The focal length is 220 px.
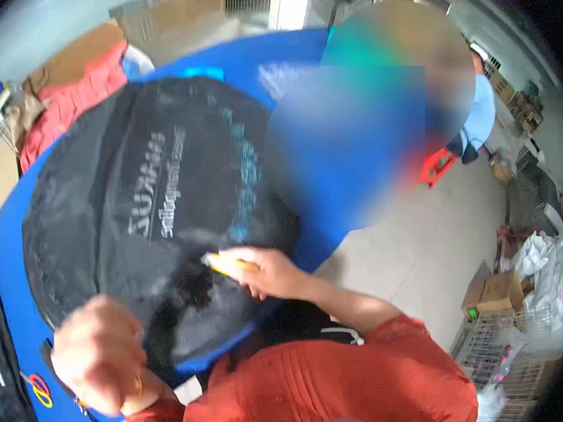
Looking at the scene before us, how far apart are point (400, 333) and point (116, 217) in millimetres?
613

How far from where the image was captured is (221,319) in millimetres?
350

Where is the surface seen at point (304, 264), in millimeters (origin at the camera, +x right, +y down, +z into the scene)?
(50, 115, 452)

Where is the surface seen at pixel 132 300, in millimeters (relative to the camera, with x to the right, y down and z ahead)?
(-287, 174, 316)

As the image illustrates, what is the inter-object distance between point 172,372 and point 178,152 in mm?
503

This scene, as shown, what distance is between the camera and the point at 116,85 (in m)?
0.798

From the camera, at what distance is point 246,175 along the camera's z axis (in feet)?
1.604

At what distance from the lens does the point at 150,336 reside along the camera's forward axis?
30.0 cm

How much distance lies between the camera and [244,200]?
18.14 inches

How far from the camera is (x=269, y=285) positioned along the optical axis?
34.8cm

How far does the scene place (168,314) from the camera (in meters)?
0.325

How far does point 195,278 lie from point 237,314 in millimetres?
105

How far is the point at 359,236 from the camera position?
4.195ft

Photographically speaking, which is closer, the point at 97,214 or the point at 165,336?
the point at 165,336

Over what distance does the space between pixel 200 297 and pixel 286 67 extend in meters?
0.777

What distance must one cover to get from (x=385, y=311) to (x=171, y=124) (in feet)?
2.266

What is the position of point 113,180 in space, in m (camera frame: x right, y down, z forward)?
(-0.422, -0.084, 0.419)

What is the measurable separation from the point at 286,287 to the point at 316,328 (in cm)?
14.1

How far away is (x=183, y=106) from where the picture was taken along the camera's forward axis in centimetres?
54.3
